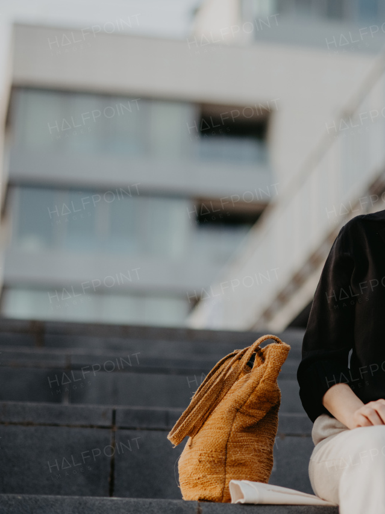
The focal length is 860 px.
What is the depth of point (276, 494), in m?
2.699
